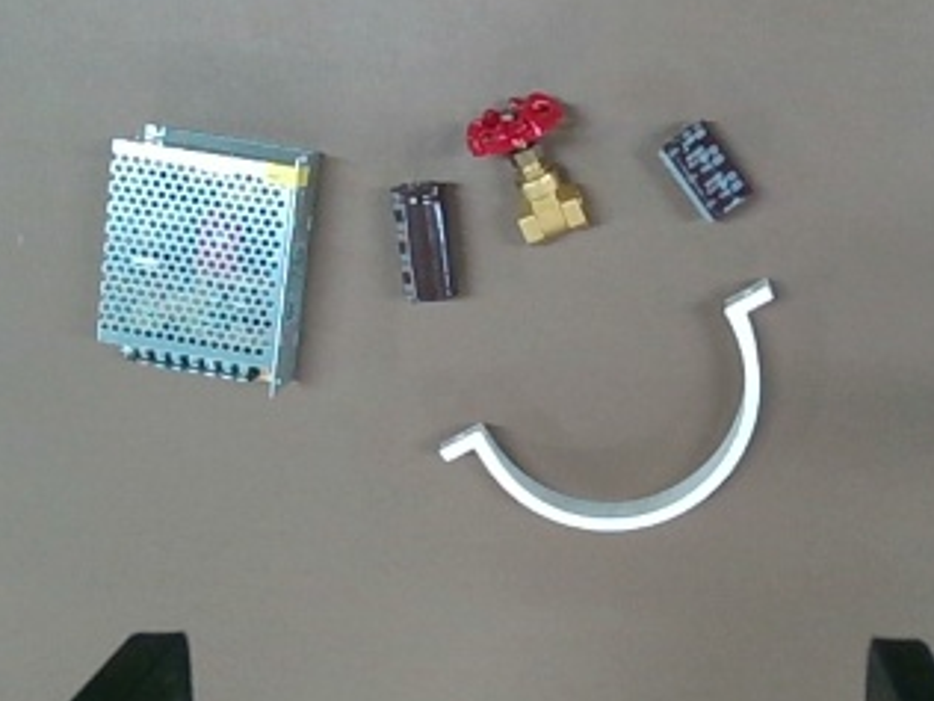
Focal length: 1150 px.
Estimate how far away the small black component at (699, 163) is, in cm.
58.8
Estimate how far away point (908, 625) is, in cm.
64.8
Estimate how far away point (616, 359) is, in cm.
63.3
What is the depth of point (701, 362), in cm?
63.1
